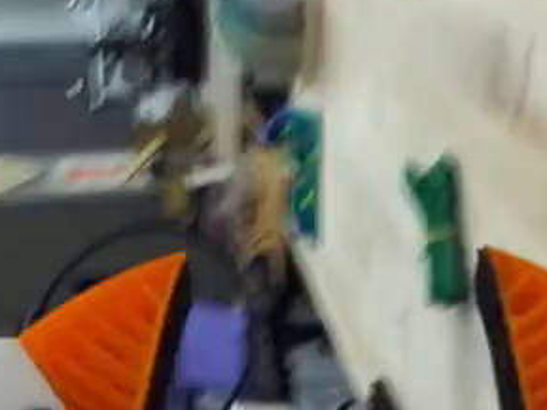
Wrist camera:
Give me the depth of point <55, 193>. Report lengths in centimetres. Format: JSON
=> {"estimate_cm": 386.9}
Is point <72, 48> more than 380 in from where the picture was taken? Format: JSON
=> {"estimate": false}
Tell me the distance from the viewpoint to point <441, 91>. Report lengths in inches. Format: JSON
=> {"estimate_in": 19.2}
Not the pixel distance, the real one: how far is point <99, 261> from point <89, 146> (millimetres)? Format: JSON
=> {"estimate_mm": 1175}
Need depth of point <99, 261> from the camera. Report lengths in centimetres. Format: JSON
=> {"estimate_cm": 389.0}
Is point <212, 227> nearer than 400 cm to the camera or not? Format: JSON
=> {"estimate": true}
